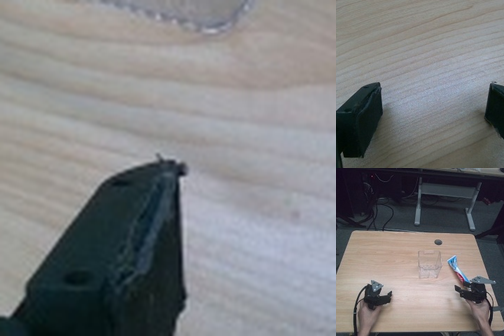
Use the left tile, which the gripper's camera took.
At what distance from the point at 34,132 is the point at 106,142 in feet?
0.075

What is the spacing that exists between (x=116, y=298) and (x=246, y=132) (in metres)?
0.124

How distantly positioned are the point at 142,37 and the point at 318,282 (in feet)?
0.333

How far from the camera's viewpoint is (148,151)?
0.199 metres

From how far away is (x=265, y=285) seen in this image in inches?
6.53

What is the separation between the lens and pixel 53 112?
21.6 cm

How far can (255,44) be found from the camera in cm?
21.2

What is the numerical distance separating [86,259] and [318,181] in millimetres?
110

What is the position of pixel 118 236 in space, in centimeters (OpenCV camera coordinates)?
(-0.5, 0.8, 8.5)

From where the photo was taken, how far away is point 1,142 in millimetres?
215

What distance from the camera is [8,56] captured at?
236mm

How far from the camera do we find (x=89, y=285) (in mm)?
75

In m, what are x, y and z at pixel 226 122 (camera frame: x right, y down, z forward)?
(0.017, -0.013, 0.197)

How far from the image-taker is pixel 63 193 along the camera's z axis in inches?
7.79

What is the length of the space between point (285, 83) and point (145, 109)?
0.041 m

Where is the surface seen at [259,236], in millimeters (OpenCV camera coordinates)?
(23, 17, 174)

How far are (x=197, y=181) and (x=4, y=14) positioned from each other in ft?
0.330

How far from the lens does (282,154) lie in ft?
0.611
